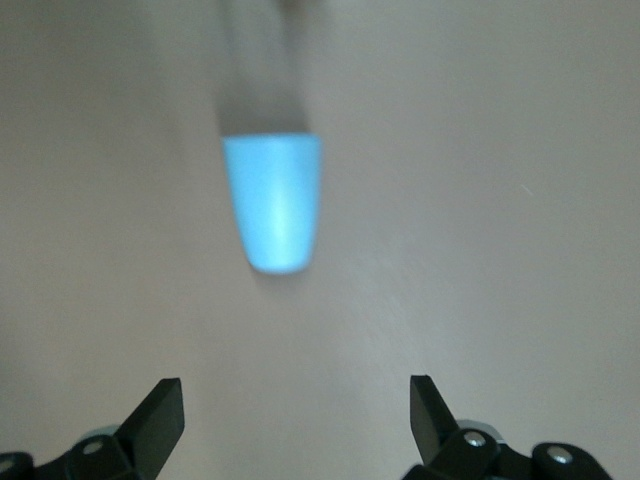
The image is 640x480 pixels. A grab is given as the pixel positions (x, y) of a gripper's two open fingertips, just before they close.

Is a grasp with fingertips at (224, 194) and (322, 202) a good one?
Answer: Yes

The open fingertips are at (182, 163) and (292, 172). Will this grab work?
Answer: No

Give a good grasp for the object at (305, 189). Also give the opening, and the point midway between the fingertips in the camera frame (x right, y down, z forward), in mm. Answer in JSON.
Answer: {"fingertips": [[221, 205], [327, 204]], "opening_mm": 89, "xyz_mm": [-40, -30, 323]}

